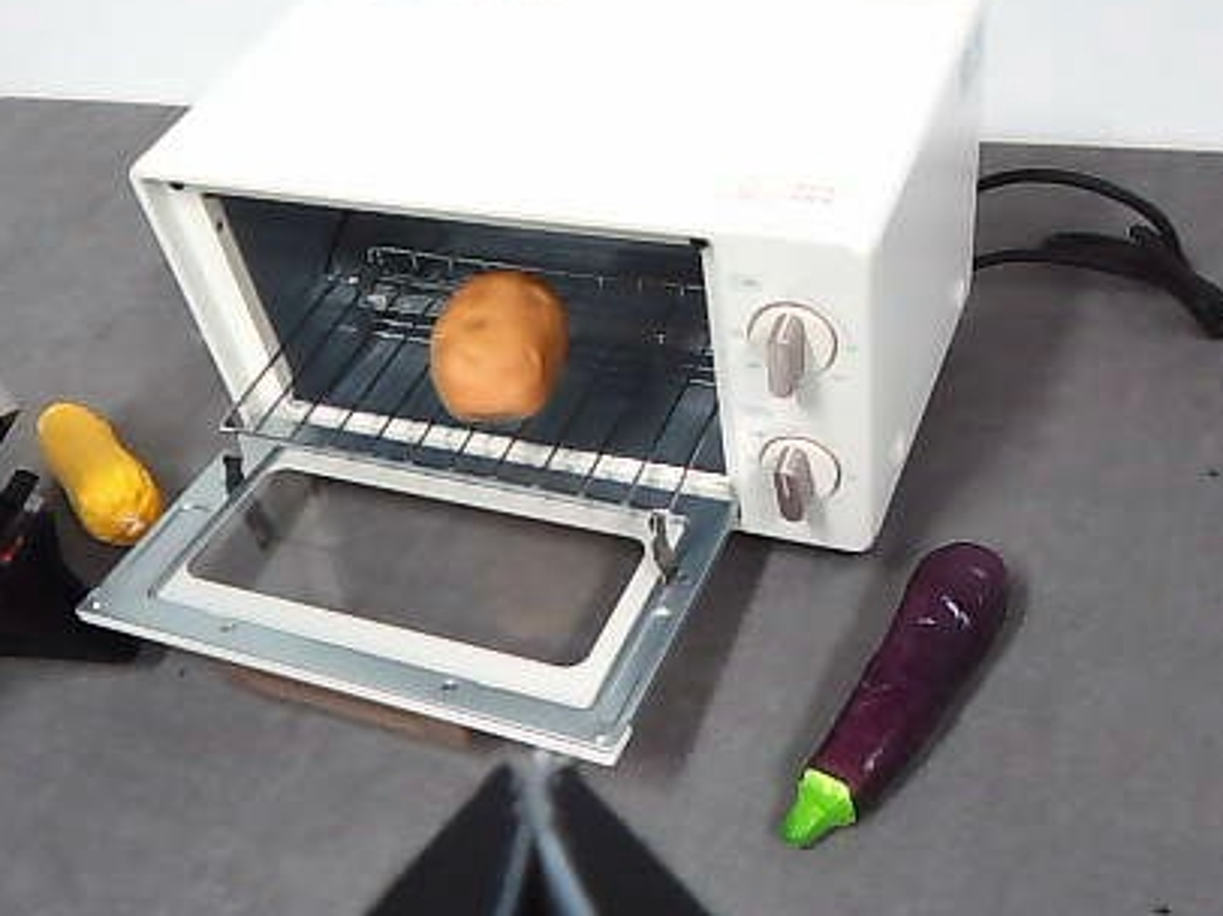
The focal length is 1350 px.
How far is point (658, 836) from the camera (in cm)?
58.9
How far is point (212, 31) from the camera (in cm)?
104.7
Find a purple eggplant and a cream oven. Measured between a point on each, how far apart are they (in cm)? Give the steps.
Purple eggplant: pixel (947, 625), depth ≈ 59.1 cm
Cream oven: pixel (733, 161), depth ≈ 56.4 cm
Difference in the image plane ≈ 21.7 cm
Depth difference = 59.1 - 56.4 = 2.7 cm
Straight-line distance = √(difference in the image plane² + depth difference²) = √(21.7² + 2.7²) = 21.9 cm
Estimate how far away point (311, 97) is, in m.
0.661
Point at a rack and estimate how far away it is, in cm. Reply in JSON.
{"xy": [625, 432], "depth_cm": 67.9}
